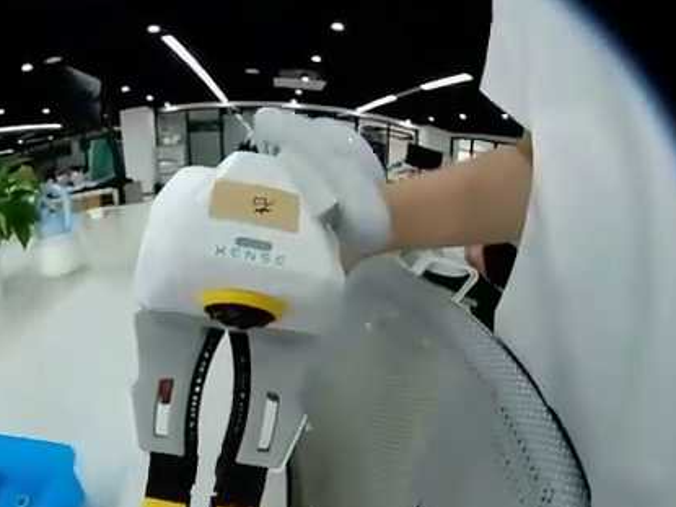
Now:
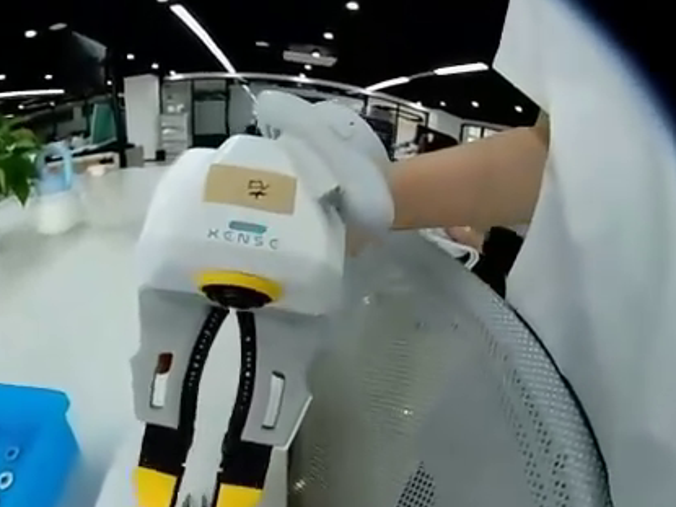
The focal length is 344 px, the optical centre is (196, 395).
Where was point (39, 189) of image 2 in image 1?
[40, 232]
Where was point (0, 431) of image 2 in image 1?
[10, 480]
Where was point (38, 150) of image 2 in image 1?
[37, 192]
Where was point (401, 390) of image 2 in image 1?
[398, 426]
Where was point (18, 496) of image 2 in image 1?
out of view
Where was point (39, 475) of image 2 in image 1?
out of view
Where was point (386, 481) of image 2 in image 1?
out of view
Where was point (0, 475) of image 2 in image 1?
out of view
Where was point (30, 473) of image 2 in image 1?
out of view
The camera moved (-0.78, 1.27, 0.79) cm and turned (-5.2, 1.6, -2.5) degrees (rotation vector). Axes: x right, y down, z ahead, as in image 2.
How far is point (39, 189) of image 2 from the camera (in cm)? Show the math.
Match in image 1: (40, 232)
Lens distortion: too large to triangulate
Depth ≈ 56.4 cm
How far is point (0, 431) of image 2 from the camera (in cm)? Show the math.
Match in image 1: (10, 480)
Lens distortion: too large to triangulate
Depth ≈ 27.0 cm
